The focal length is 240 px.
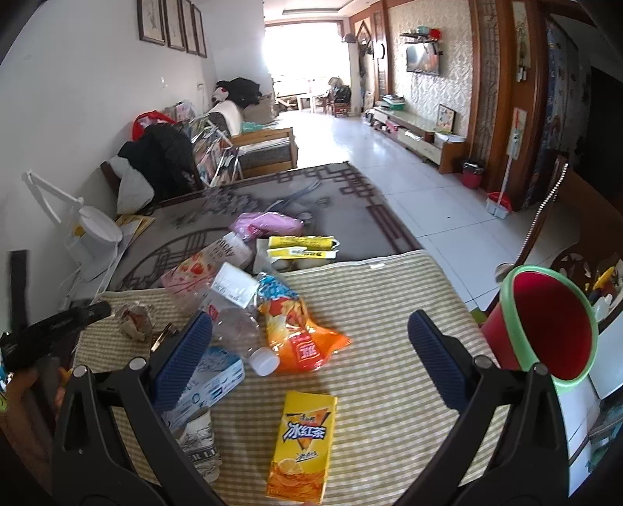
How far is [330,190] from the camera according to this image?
0.617 metres

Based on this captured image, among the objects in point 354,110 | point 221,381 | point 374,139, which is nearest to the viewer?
point 221,381

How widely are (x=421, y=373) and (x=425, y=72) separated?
131.27 inches

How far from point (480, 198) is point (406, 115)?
1731 millimetres

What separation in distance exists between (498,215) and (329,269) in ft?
6.598

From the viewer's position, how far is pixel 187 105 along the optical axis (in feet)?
4.570

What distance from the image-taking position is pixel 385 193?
199.6cm

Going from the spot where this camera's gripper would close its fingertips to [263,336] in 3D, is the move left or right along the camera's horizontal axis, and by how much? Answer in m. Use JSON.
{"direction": "left", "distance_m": 0.058}

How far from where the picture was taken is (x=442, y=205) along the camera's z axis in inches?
70.64

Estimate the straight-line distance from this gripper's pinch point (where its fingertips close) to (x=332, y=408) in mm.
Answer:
157

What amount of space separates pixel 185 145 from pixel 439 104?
2.889 metres

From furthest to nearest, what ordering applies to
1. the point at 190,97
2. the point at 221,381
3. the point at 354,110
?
1. the point at 354,110
2. the point at 190,97
3. the point at 221,381

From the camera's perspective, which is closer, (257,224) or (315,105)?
(257,224)

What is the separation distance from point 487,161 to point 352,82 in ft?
11.304

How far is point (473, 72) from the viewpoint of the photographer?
147.5 cm

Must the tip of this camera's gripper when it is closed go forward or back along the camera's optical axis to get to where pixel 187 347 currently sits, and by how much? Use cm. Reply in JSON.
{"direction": "back", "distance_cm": 4.3}

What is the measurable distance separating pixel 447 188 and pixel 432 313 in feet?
6.982

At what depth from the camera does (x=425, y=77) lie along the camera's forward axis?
2.309 metres

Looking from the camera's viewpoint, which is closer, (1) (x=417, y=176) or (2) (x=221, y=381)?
(2) (x=221, y=381)

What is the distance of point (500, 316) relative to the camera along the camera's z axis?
26.6 cm

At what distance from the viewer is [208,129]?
156.9 centimetres

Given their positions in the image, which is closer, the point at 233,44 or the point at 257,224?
the point at 257,224

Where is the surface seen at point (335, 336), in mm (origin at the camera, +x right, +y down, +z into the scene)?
(33, 118, 291)

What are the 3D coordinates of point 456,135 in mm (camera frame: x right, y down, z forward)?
(1693, -1250, 2166)

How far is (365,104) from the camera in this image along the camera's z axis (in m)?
4.205

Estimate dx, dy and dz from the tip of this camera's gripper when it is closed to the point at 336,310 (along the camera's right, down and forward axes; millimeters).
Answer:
(39, 62, 216)

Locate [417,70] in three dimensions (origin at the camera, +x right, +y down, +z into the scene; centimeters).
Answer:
(144.6, -232.4, 233.5)
